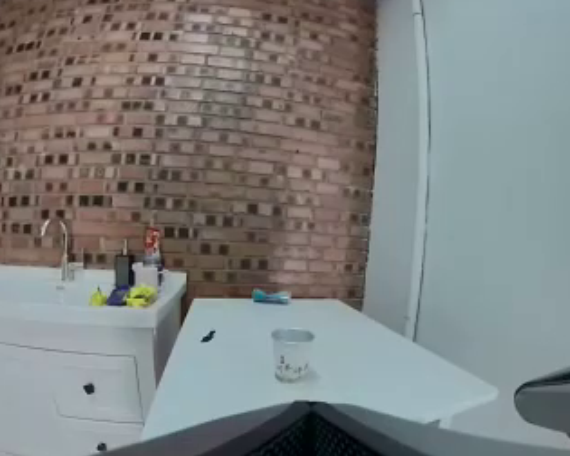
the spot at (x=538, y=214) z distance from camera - 502 millimetres.
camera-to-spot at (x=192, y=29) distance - 1154 millimetres.
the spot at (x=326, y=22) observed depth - 1280 millimetres.
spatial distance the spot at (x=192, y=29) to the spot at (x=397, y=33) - 957 millimetres.
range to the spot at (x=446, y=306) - 759 millimetres.
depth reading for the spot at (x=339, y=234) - 1266 millimetres.
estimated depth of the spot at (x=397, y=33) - 1143 millimetres.
